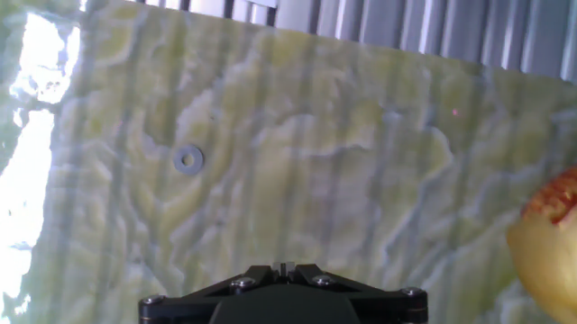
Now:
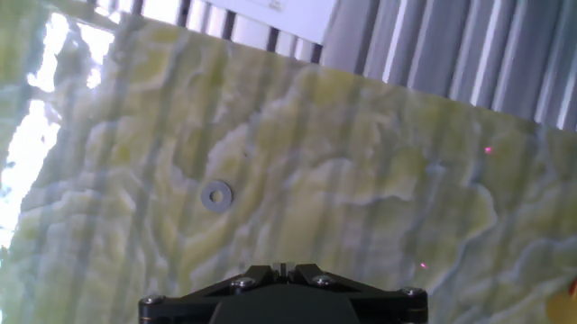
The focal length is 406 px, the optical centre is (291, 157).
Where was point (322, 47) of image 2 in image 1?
[276, 10]
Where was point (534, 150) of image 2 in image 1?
[482, 91]
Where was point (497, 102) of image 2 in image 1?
[444, 49]
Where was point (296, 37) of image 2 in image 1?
[250, 3]
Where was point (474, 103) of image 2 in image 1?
[423, 51]
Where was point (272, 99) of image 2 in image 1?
[233, 63]
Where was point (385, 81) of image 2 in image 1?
[338, 37]
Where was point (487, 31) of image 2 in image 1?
out of view
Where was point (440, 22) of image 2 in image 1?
out of view
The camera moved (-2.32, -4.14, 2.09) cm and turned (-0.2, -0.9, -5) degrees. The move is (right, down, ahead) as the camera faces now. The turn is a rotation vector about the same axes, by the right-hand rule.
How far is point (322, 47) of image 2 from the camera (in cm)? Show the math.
In image 1: (276, 10)
Lens distortion: small
Corrected for the turn = (276, 10) rotated by (0.2, 0.9, 5) degrees = (295, 8)
Disparity in y = 8 − 47 = -39 px
Pixels from centre = 8 − 157 = -149 px
Depth = (focal length × move down − pixels from centre × move ahead) / disparity = (406 × (-4.14) − (-149) × 2.09) / (-39) = (-1680.84 − (-311.41)) / (-39) = -1369.43 / (-39) = 35.1 cm
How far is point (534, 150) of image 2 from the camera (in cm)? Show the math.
In image 1: (482, 91)
Lens distortion: small
Corrected for the turn = (482, 91) rotated by (0.2, 0.9, 5) degrees = (495, 106)
Disparity in y = 106 − 150 = -44 px
Pixels from centre = 106 − 157 = -51 px
Depth = (focal length × move down − pixels from centre × move ahead) / disparity = (406 × (-4.14) − (-51) × 2.09) / (-44) = (-1680.84 − (-106.59)) / (-44) = -1574.25 / (-44) = 35.8 cm
